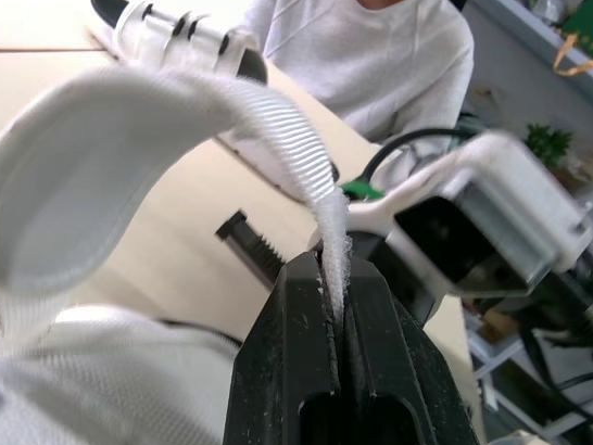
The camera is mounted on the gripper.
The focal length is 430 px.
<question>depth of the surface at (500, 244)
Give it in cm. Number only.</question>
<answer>12.9</answer>
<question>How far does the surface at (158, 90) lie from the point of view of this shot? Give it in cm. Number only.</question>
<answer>7.0</answer>
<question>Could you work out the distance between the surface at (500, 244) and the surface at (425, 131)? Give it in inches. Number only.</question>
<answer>4.2</answer>
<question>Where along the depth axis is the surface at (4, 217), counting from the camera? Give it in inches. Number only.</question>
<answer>3.1</answer>
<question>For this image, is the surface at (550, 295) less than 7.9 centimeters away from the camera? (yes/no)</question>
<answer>No</answer>
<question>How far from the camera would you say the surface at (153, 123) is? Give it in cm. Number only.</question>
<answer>8.0</answer>
